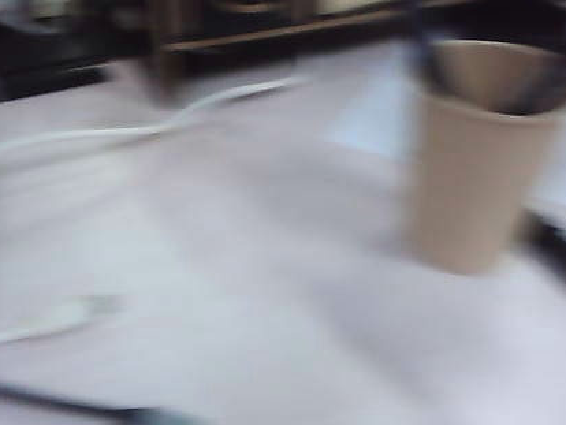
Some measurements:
Input: Which is closer to the camera if you compare the surface at (345, 248) and the surface at (317, 364)?
Output: The surface at (317, 364).
Input: For the surface at (352, 314) and the surface at (249, 85), whose distance to the camera is larger?
Output: The surface at (249, 85).
Input: From this vantage point, how far off is the surface at (213, 380)? (in millimetres)
Output: 249 mm.
Input: How far away does the surface at (123, 413) sit from the point where this was shot? (in millimetres)
Output: 227 mm.
